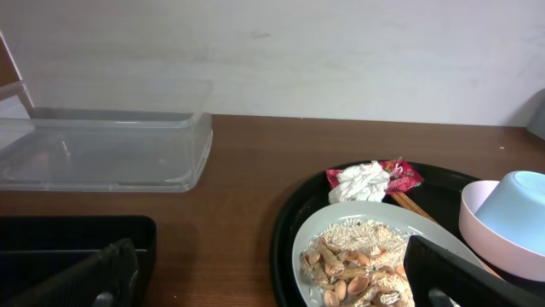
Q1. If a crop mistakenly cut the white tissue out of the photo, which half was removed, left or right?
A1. Right

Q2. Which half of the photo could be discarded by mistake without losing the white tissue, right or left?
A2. Left

